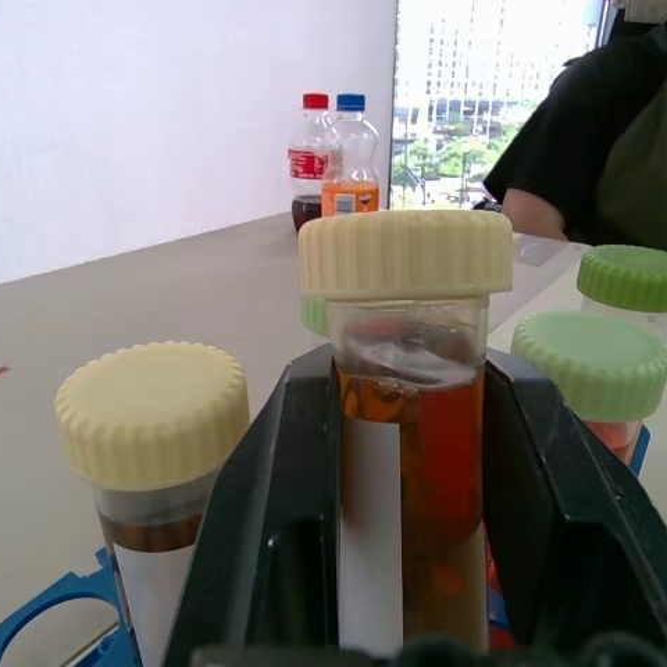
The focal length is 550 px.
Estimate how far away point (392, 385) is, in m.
0.080
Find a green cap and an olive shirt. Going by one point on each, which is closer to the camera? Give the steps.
Green cap: pixel (606, 364), depth ≈ 11.9 cm
Olive shirt: pixel (653, 149), depth ≈ 80.7 cm
Depths: 11.9 < 80.7
Closer: green cap
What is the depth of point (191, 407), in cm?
9.8
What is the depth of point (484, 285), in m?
0.077
